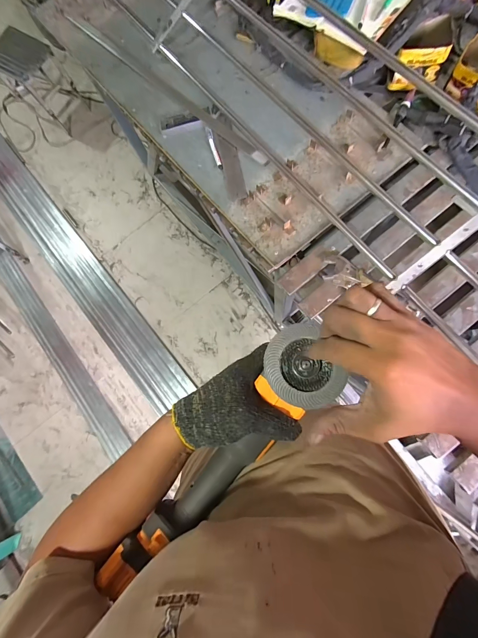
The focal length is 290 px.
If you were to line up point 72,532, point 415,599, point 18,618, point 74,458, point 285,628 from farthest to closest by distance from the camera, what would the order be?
point 74,458
point 72,532
point 18,618
point 415,599
point 285,628

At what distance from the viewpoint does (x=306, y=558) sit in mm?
228

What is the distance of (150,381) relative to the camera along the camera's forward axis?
152.8 centimetres

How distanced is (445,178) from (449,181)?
12 millimetres

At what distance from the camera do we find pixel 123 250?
5.655 feet

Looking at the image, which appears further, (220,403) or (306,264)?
(306,264)

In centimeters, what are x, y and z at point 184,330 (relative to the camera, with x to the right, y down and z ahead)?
(-29.7, 6.5, 159.7)

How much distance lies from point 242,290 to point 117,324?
727 millimetres

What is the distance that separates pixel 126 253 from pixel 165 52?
1.072 meters

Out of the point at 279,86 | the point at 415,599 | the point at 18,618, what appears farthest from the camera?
the point at 279,86

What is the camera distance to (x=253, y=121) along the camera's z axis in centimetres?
76.4

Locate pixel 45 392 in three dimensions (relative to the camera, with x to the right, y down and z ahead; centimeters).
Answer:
(-107.2, 41.0, 161.1)

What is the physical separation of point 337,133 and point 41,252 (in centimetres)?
173.8

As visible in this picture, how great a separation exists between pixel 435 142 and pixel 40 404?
2018 mm

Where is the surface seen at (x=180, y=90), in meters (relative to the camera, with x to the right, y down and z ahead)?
(-0.162, -0.634, 0.807)

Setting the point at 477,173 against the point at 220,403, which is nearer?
the point at 220,403

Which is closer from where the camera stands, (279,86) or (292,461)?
(292,461)

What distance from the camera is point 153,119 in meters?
0.794

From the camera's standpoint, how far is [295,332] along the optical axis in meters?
0.320

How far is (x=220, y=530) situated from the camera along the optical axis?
9.96 inches

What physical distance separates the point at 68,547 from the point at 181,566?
15.9cm

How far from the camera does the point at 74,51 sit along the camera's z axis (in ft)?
2.811

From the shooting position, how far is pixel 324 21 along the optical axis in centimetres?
68.0
